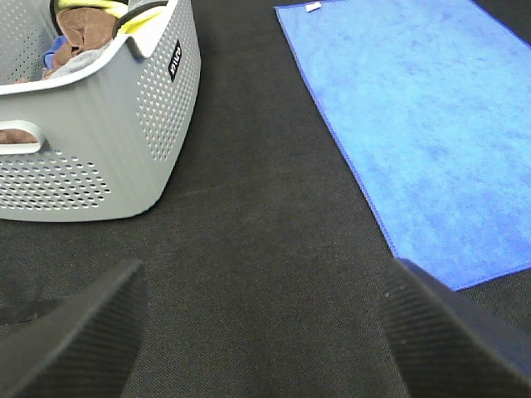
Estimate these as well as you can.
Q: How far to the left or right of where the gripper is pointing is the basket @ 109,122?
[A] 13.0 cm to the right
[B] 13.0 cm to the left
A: B
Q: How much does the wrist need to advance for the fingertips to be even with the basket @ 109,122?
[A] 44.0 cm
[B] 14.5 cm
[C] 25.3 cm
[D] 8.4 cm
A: C
